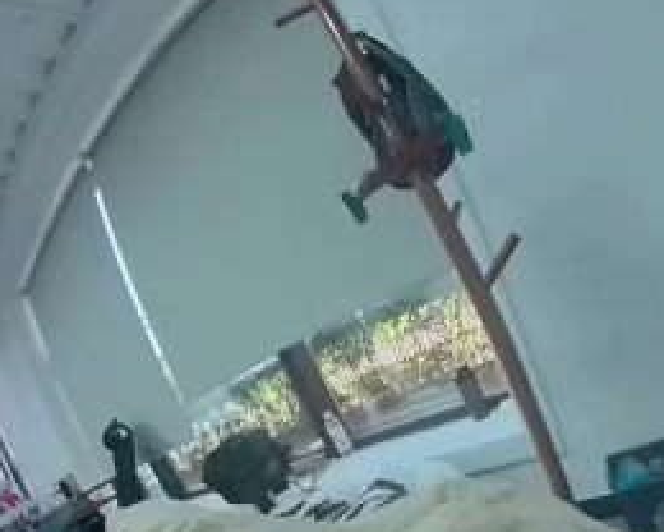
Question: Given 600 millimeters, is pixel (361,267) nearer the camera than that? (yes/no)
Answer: no

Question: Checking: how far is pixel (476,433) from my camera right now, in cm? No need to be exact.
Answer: 112 centimeters

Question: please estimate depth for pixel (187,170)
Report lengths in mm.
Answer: 1646 millimeters

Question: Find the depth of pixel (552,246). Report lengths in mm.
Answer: 898 millimeters

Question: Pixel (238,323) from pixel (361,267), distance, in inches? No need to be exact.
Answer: 24 inches

